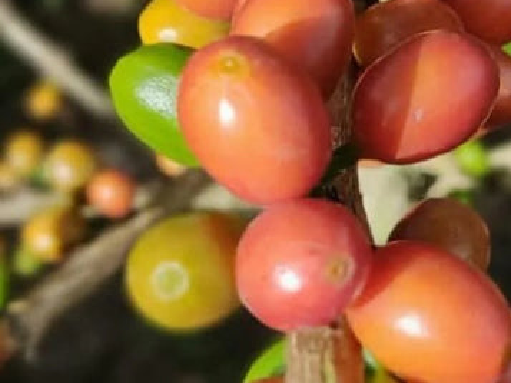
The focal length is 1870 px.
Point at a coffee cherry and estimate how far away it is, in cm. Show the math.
Position in the image: (254, 121)
Edges: (201, 49), (307, 192)
Span in pixels = √((307 − 201)² + (192 − 49)²) = 178 px
Actual span ≈ 1.6 cm
Distance from the camera = focal length × actual span ÷ span in pixels = 1870 × 1.6 ÷ 178 = 16.8 cm
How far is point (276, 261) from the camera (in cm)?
16.3
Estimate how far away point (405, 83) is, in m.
0.17
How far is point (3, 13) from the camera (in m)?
0.39
